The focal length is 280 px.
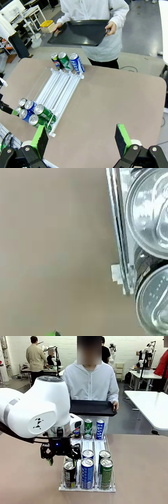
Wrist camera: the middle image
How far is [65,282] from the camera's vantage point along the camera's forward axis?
0.295 m

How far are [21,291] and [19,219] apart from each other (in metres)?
0.079

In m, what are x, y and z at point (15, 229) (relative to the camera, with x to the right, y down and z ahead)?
(-0.072, -0.023, 0.288)

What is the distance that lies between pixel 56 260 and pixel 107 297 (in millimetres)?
66

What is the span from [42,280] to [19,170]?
0.117 m

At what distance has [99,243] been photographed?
0.279m

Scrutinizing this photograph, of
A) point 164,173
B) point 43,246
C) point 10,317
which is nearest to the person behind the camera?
point 164,173

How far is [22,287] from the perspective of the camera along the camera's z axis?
0.999 feet

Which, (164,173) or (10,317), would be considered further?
(10,317)

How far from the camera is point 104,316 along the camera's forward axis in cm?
29.8

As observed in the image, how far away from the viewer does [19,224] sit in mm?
286

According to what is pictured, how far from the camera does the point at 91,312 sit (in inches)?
11.78

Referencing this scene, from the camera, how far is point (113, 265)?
28.1 centimetres

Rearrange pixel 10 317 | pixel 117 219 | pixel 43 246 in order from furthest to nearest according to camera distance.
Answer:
pixel 10 317 → pixel 43 246 → pixel 117 219

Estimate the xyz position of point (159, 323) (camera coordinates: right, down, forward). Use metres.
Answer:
(0.043, 0.041, 0.155)

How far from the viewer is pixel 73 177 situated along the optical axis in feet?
0.870

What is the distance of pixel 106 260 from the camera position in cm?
28.2

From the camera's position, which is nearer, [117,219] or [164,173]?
[164,173]

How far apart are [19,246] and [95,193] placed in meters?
0.097

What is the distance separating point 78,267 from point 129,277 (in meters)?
0.053

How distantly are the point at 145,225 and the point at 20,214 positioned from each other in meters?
0.172

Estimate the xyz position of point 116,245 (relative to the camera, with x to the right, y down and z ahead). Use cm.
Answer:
(3.2, -0.7, 27.6)

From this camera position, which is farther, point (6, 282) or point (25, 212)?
point (6, 282)
